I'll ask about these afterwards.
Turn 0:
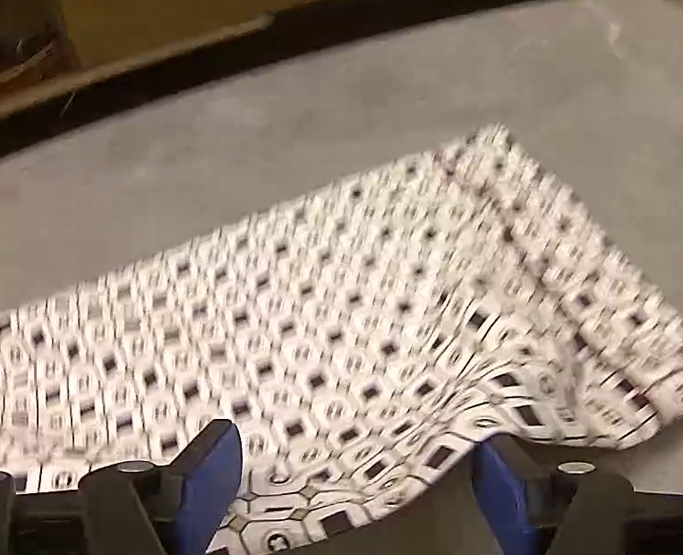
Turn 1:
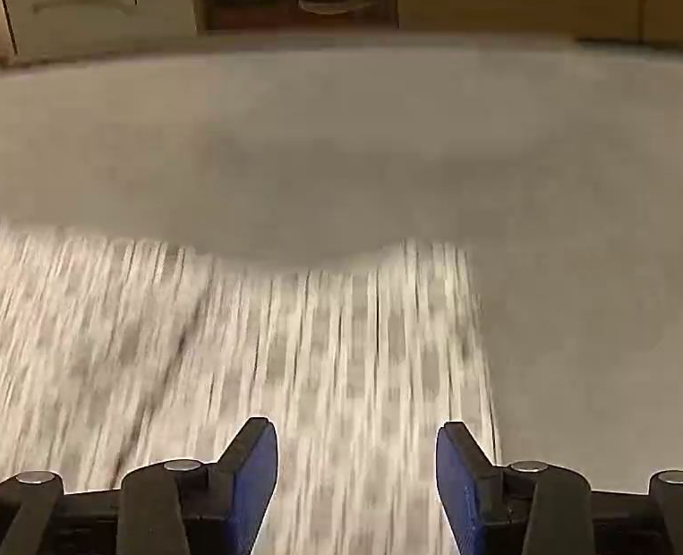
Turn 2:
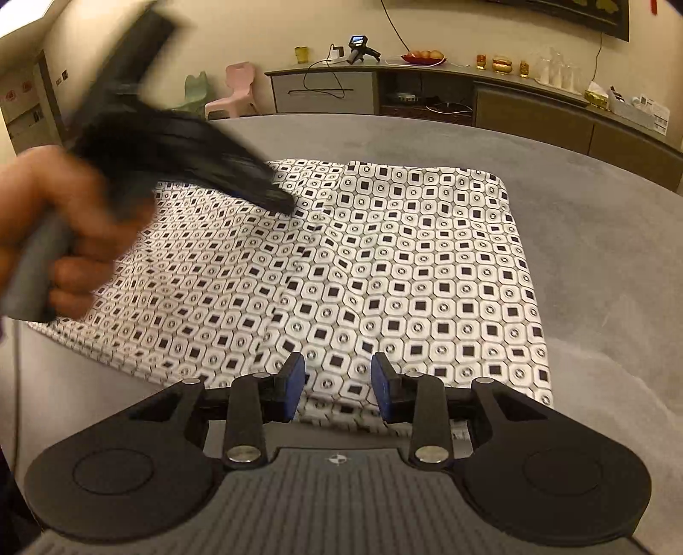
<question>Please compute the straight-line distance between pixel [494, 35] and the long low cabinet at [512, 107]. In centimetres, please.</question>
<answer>Approximately 49 cm</answer>
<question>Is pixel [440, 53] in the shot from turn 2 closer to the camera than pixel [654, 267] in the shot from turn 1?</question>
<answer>No</answer>
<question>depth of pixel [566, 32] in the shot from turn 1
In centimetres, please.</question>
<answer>Approximately 141 cm</answer>
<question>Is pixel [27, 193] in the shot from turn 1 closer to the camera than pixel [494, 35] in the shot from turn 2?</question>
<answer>Yes</answer>
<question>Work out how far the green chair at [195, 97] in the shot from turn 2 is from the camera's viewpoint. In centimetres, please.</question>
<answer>Approximately 189 cm</answer>
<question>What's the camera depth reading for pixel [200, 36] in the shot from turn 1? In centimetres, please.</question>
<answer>Approximately 156 cm</answer>
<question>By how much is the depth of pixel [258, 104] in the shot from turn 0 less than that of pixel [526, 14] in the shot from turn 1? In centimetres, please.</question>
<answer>98 cm</answer>
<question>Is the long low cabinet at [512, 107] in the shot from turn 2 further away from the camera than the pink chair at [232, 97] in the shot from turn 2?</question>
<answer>No</answer>
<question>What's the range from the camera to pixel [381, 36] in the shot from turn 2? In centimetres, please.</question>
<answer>Approximately 132 cm</answer>
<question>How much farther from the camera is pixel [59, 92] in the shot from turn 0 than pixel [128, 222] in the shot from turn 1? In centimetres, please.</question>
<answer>88 cm</answer>
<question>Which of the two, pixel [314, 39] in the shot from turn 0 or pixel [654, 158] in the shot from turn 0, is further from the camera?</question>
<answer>Pixel [314, 39] in the shot from turn 0</answer>
